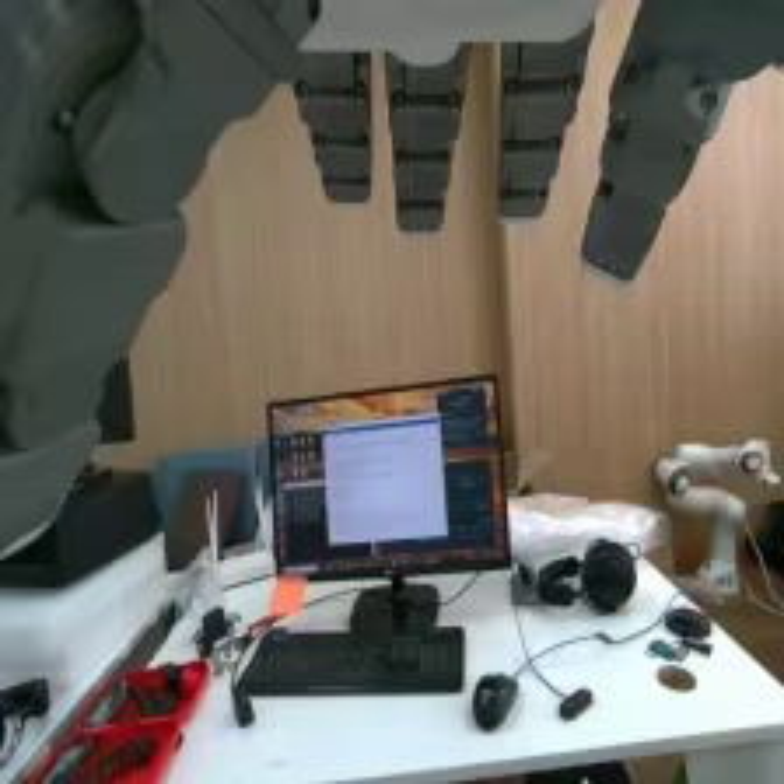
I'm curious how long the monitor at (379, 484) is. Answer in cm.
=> 51.5
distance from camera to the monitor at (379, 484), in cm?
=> 107.3
